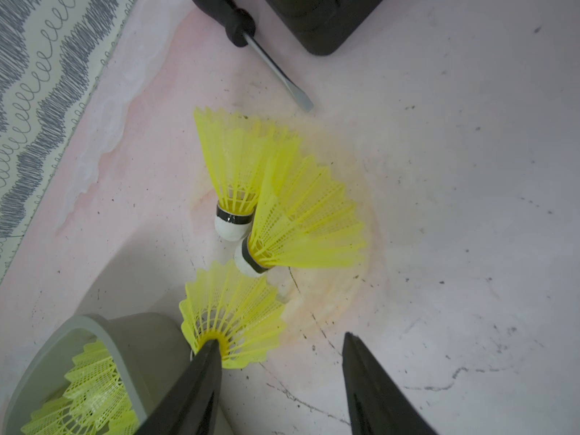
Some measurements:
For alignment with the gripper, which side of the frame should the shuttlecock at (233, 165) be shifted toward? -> right
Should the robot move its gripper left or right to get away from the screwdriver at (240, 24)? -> right
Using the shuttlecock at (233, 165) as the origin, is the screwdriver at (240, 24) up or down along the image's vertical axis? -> up
